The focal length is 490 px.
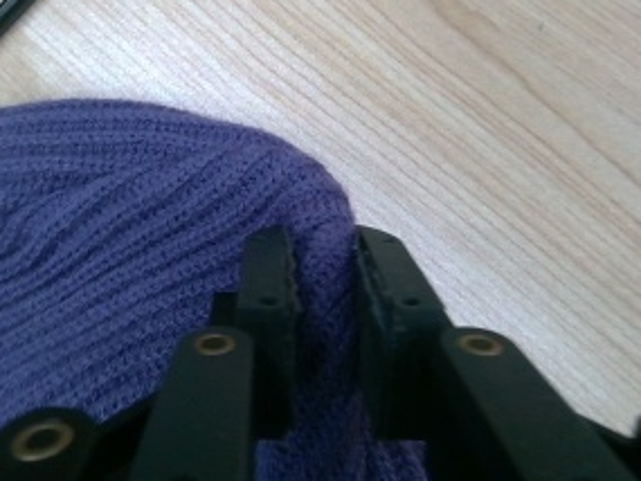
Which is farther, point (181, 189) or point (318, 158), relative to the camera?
point (318, 158)

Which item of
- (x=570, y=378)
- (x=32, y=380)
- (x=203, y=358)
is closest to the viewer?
(x=203, y=358)

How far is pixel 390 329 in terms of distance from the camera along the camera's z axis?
0.250ft

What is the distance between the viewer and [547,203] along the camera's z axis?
0.414 ft

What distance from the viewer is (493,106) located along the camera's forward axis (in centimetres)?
12.8

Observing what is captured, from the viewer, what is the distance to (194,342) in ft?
0.224

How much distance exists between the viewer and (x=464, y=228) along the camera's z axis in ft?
0.409

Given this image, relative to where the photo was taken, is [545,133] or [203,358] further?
[545,133]

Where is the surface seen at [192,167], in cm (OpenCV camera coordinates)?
(-2.7, -1.5, 10.0)

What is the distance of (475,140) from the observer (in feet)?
0.417

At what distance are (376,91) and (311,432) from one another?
0.084 metres

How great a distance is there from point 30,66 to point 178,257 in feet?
0.253

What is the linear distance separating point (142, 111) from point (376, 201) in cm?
6.0

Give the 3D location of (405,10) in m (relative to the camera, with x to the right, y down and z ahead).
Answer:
(0.022, -0.061, 0.131)

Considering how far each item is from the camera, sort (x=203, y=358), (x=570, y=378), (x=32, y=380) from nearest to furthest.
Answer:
(x=203, y=358) → (x=32, y=380) → (x=570, y=378)

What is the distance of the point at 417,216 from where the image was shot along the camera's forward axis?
12.5 centimetres

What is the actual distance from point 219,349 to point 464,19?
109 mm

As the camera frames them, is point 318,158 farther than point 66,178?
Yes

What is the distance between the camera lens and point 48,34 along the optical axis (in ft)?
0.416

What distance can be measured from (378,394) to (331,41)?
9.2 cm

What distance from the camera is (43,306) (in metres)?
0.095

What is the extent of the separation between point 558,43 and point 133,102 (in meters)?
0.109

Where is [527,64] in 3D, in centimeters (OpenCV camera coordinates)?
(5.3, -4.5, 13.0)
